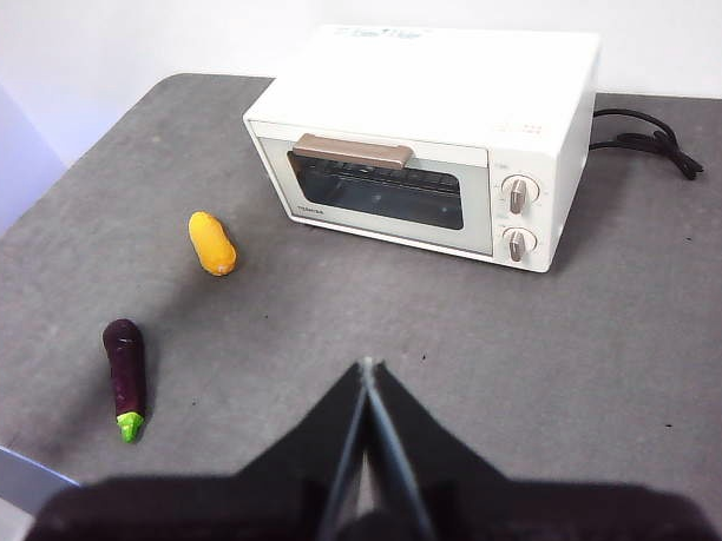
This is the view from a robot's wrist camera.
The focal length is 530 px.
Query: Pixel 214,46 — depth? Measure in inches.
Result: 42.5 inches.
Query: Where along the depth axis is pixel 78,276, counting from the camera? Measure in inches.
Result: 31.9 inches.
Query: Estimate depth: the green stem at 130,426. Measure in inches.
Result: 23.8 inches.
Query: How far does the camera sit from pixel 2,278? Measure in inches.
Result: 33.2 inches.
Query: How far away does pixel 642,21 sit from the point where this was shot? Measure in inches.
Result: 28.9 inches.
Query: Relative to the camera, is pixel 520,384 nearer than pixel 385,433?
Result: Nope.
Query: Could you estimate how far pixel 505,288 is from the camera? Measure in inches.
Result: 25.3 inches.
